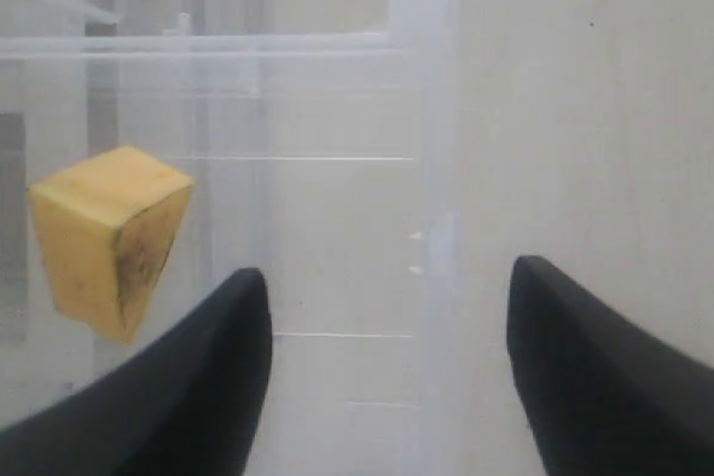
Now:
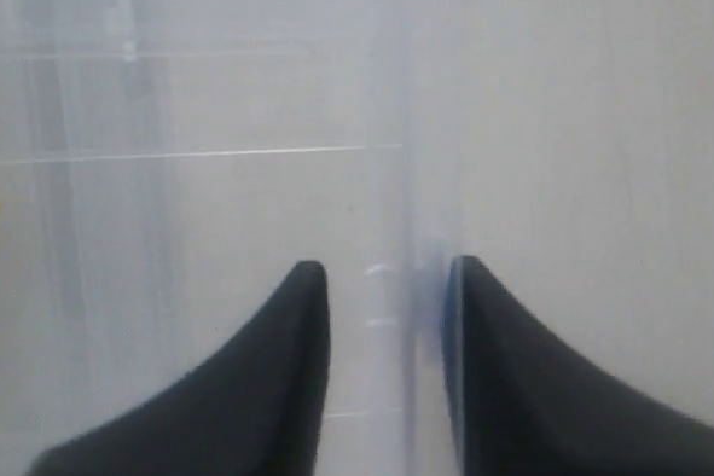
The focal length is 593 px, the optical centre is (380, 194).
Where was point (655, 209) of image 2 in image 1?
[647, 239]
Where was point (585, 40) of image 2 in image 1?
[594, 101]
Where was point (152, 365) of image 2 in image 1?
hidden
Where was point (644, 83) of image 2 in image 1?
[641, 137]
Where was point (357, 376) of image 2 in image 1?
[398, 357]
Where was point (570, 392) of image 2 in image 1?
on the gripper
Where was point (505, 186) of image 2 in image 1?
[524, 213]
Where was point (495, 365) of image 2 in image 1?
on the gripper
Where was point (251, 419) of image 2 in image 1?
on the gripper
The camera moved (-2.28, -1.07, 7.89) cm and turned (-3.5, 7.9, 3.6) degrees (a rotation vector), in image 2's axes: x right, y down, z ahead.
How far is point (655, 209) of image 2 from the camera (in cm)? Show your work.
Same point in image 1: (647, 239)
Lens distortion: small
Corrected for the turn = (647, 239) rotated by (3.5, -7.9, -3.6) degrees = (555, 188)
Parallax in x = 555 - 655 = -100 px
Pixels from centre = 555 - 380 = 175 px
Depth = (focal length * move right - pixels from centre * move ahead) / parallax = (593 * (-2.28) - 175 * 7.89) / (-100) = (-1352.04 - 1380.75) / (-100) = -2732.79 / (-100) = 27.3 cm
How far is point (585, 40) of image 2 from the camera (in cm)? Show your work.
Same point in image 1: (594, 101)
Lens distortion: small
Corrected for the turn = (594, 101) rotated by (3.5, -7.9, -3.6) degrees = (500, 57)
Parallax in x = 500 - 585 = -85 px
Pixels from centre = 500 - 380 = 120 px
Depth = (focal length * move right - pixels from centre * move ahead) / parallax = (593 * (-2.28) - 120 * 7.89) / (-85) = (-1352.04 - 946.8) / (-85) = -2298.84 / (-85) = 27.0 cm
